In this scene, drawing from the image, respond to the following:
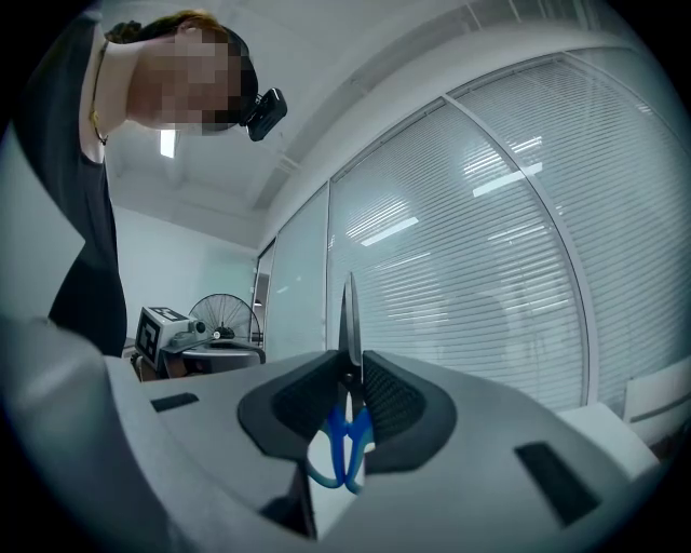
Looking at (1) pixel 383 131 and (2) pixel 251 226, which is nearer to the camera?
(1) pixel 383 131

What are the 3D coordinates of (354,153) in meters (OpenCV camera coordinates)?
(0.050, -0.953, 1.146)

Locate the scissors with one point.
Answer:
[349, 429]

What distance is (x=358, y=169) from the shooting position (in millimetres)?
1137

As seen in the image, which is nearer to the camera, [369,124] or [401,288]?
[401,288]

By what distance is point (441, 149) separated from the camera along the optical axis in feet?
2.212

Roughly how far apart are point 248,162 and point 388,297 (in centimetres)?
295.0

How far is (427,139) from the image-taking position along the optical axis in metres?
0.743

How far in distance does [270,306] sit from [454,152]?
6.436 ft

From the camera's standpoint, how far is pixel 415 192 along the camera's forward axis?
75.1 centimetres

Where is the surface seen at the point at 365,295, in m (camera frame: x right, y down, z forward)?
(0.090, 0.126, 0.845)

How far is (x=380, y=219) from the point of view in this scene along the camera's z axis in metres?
0.876

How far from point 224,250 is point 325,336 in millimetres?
2437

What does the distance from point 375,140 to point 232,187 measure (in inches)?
112.48

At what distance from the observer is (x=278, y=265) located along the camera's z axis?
5.705 ft

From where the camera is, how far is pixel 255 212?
9.577ft

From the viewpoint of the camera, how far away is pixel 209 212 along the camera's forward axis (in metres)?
2.271
